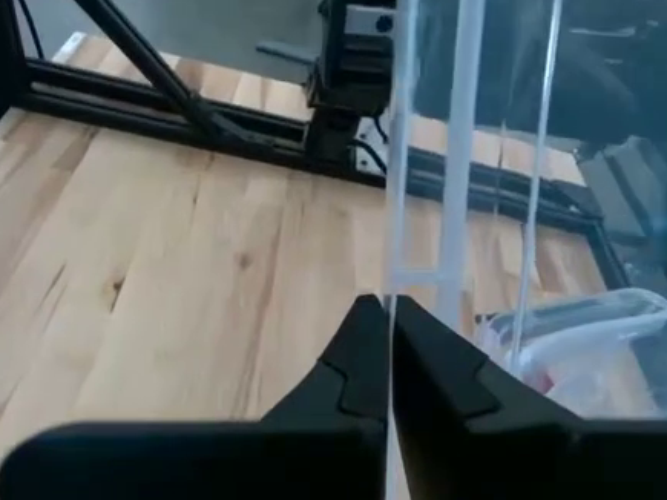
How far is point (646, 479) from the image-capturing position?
36 millimetres

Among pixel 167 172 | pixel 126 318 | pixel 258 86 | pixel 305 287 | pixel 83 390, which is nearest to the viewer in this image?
pixel 83 390

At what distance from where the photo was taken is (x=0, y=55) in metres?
0.51

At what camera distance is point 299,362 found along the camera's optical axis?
43.7 cm

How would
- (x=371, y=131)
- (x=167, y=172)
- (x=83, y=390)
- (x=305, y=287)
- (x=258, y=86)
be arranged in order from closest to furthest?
1. (x=83, y=390)
2. (x=305, y=287)
3. (x=167, y=172)
4. (x=371, y=131)
5. (x=258, y=86)

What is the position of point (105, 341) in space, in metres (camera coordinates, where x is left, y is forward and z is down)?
(0.184, 0.404, 0.074)

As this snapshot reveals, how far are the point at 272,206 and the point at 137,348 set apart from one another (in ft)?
0.70

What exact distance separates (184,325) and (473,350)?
0.39 metres

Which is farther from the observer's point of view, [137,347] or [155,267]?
[155,267]

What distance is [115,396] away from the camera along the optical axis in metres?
0.38

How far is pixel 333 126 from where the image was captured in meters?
0.57

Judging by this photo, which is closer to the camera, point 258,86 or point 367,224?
point 367,224

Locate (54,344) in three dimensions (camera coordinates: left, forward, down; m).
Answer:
(0.219, 0.392, 0.074)

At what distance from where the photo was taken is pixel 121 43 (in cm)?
49.6

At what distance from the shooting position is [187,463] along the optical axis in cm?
3.5

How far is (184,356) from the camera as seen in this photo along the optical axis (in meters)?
0.41

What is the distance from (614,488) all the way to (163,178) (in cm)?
54.7

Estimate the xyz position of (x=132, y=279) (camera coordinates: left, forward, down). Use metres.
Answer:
(0.179, 0.446, 0.027)

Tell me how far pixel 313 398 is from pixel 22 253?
458 millimetres

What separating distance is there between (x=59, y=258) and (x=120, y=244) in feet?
0.17

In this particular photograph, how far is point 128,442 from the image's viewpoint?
0.115 feet

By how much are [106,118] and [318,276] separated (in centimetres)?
30.2
